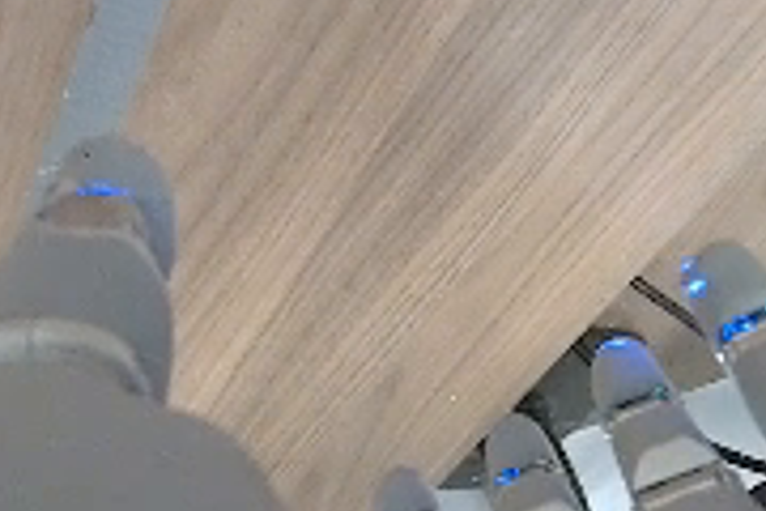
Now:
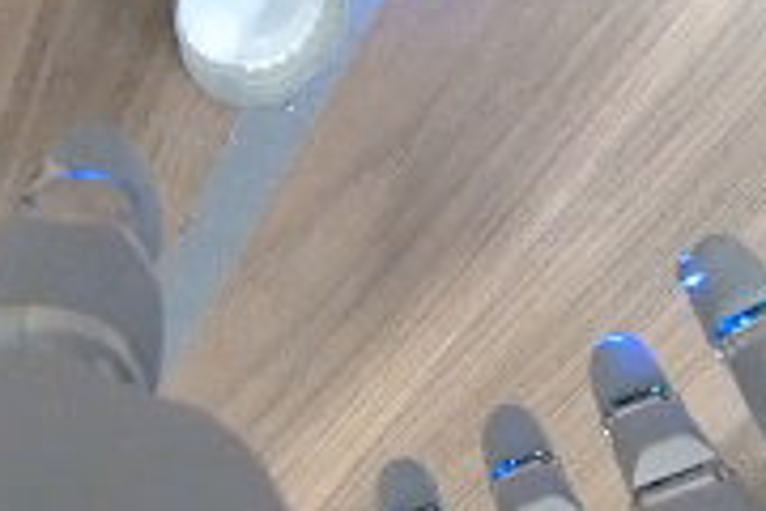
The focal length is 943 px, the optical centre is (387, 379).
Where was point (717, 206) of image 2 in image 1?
out of view
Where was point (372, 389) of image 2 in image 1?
[303, 195]
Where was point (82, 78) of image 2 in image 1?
out of view
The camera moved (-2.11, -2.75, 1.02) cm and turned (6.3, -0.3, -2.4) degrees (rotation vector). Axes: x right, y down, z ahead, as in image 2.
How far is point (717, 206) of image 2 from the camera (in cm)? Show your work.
In image 1: out of view, so can't triangulate
Depth by eye: about 31.5 cm
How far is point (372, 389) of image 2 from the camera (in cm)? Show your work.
In image 1: (303, 195)
Lens distortion: small, but non-square pixels can throw off triangulation
Depth by eye: about 33.1 cm
